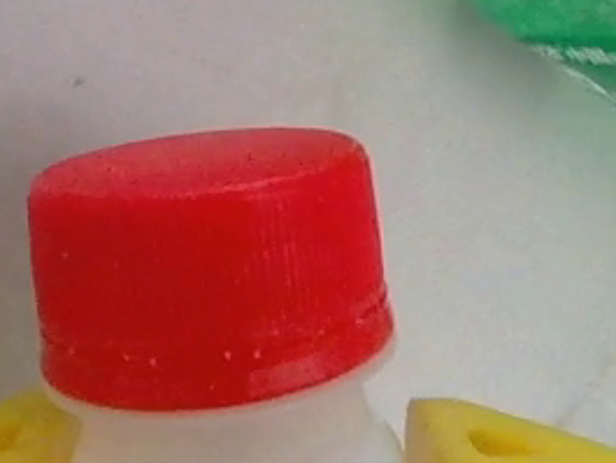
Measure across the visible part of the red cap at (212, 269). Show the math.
True span ~ 2.8 cm
Edges: (35, 287), (379, 254)
Span in the image = sqrt((379 - 35)**2 + (287 - 254)**2) = 346 px
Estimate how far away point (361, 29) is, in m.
0.129
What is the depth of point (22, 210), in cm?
9.9
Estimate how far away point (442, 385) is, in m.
0.144
